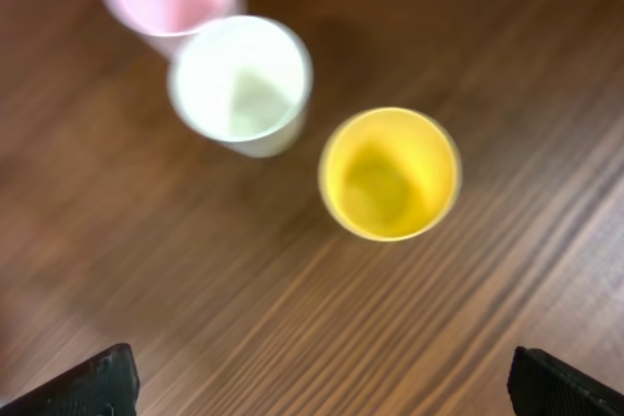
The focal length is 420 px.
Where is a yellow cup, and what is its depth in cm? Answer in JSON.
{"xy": [390, 161], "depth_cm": 31.5}
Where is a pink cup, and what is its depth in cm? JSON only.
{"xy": [164, 9], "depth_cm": 30.2}
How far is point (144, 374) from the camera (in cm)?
30.5
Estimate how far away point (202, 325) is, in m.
0.31
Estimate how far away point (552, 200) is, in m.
0.32
